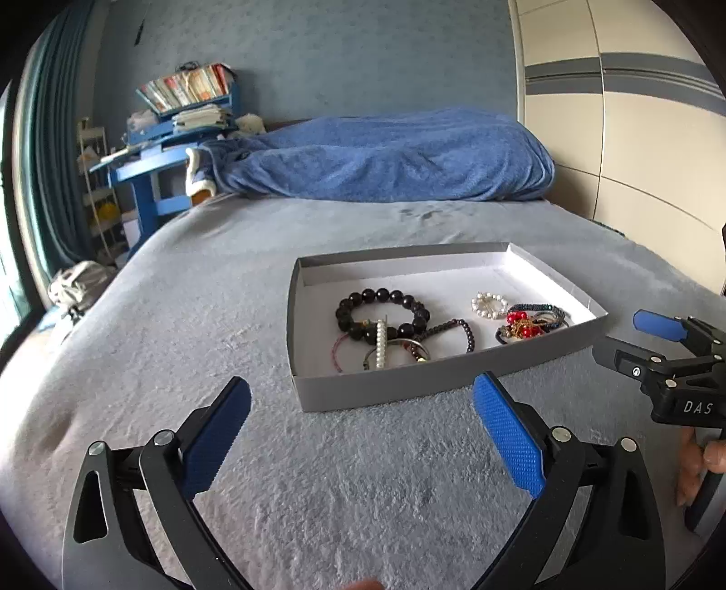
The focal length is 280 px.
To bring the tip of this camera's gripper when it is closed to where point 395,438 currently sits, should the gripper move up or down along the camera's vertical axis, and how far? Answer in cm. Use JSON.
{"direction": "down", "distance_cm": 5.0}

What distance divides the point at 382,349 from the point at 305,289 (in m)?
0.145

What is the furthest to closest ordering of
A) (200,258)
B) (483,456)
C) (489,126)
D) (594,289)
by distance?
(489,126), (200,258), (594,289), (483,456)

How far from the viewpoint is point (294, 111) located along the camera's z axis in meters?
1.367

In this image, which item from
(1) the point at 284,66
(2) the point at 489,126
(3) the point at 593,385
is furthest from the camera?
(1) the point at 284,66

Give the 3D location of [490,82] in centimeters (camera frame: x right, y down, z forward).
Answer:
(89.4, -152.7, 136.4)

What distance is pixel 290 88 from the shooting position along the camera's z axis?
128.5 centimetres

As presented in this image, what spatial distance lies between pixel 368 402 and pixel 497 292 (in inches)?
8.41

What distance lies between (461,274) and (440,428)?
0.745 ft

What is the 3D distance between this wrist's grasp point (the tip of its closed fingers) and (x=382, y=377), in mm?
37

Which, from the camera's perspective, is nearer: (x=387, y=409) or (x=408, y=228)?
(x=387, y=409)

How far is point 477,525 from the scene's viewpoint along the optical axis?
3.97 inches

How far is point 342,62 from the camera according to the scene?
4.079 feet

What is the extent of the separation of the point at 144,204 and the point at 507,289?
1930 mm

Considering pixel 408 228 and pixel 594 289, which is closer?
pixel 594 289

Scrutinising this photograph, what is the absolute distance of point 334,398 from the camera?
167 mm

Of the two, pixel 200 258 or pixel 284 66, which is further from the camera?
pixel 284 66

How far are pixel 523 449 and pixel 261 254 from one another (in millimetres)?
436

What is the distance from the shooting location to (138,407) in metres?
0.158

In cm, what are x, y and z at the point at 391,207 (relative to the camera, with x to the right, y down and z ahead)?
(7.8, -25.4, 73.5)

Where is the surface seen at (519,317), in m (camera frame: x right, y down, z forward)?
(0.151, 0.017, 0.240)

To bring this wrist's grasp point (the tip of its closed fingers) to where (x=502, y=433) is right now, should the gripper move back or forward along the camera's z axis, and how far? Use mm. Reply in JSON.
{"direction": "back", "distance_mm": 50}

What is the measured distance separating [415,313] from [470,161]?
33.62 inches

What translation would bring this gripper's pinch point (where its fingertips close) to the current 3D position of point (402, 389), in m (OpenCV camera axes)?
(0.026, 0.023, 0.044)

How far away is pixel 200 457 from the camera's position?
6.4 cm

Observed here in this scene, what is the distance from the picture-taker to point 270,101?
1.309 m

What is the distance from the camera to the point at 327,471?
5.41 inches
